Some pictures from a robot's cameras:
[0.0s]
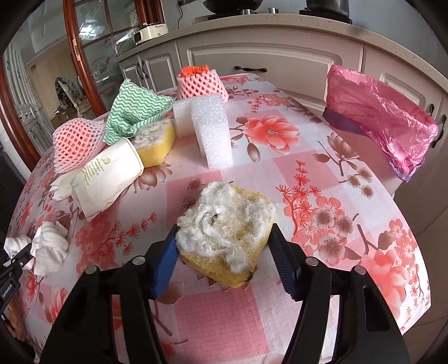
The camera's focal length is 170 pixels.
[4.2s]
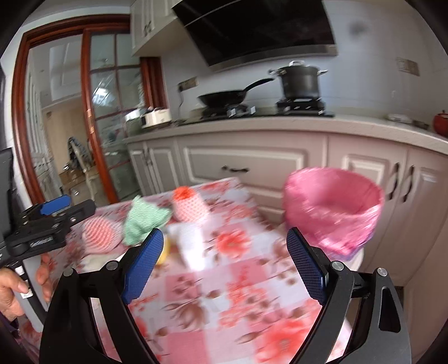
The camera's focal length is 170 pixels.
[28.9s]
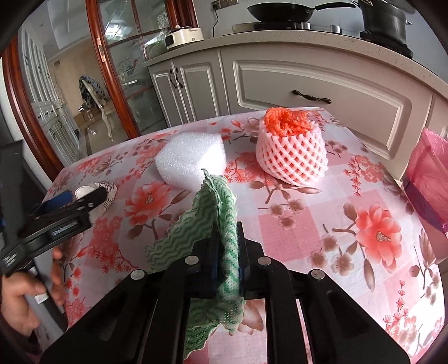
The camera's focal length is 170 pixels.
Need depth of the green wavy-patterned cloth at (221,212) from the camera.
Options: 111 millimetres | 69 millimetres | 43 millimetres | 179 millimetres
111 millimetres
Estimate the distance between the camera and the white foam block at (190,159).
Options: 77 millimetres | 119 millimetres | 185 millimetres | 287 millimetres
185 millimetres
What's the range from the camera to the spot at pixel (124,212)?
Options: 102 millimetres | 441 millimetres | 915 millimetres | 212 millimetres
212 millimetres
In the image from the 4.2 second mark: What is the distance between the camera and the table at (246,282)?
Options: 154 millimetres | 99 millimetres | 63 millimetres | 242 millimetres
242 millimetres
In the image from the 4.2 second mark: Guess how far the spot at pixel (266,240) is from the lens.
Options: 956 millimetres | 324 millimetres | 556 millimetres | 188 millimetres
324 millimetres
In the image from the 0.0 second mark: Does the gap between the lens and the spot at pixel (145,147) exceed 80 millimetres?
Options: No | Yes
Yes
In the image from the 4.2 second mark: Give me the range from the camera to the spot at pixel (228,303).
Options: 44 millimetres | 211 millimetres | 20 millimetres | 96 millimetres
211 millimetres
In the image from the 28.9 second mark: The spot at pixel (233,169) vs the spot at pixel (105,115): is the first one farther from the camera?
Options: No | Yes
No
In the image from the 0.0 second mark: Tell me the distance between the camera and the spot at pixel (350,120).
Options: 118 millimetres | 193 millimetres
193 millimetres
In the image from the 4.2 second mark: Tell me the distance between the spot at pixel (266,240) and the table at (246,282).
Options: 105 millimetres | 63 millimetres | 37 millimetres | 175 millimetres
105 millimetres
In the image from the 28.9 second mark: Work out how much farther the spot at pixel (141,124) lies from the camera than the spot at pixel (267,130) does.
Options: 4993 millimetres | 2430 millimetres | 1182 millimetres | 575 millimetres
1182 millimetres
